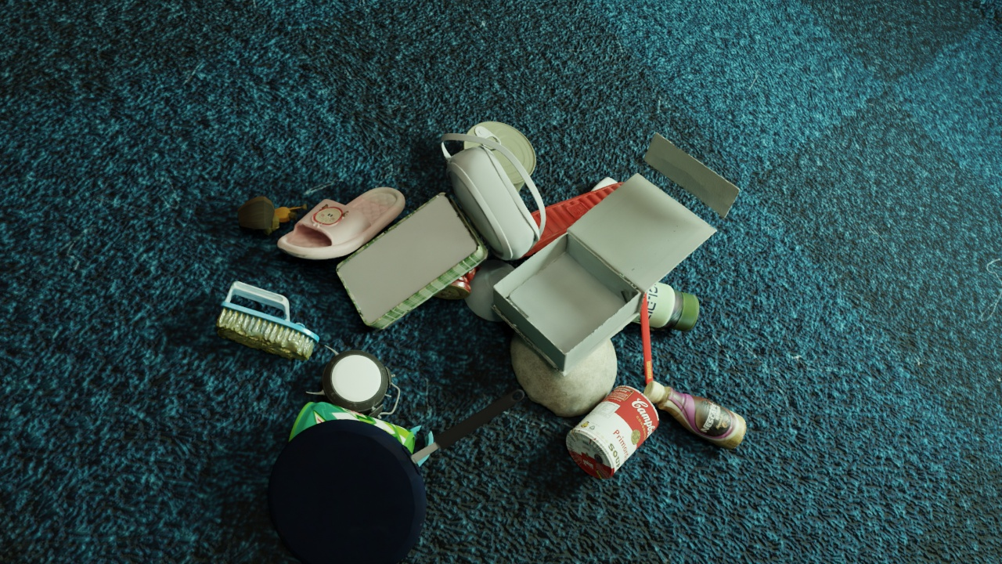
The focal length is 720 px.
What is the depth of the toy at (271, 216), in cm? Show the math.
Edge pixels: (238, 222), (307, 208)
Actual size across the line of sight: about 10.4 cm
Size in the image = sqrt((307 - 238)^2 + (222 - 208)^2) = 70 px
Depth = focal length * actual size / size in the image = 720 * 10.4 / 70 = 107.0 cm
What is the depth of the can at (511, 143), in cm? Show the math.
Edge pixels: (473, 125), (533, 172)
Actual size across the line of sight: about 13.0 cm
Size in the image = sqrt((533 - 473)^2 + (172 - 125)^2) = 76 px
Depth = focal length * actual size / size in the image = 720 * 13.0 / 76 = 123.2 cm
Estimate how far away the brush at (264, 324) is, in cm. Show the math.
Edge pixels: (221, 305), (319, 336)
Actual size across the line of sight: about 14.1 cm
Size in the image = sqrt((319 - 221)^2 + (336 - 305)^2) = 103 px
Depth = focal length * actual size / size in the image = 720 * 14.1 / 103 = 98.6 cm
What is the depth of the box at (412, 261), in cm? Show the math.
Edge pixels: (352, 302), (468, 222)
Actual size across the line of sight: about 20.5 cm
Size in the image = sqrt((468 - 352)^2 + (302 - 222)^2) = 141 px
Depth = focal length * actual size / size in the image = 720 * 20.5 / 141 = 104.7 cm
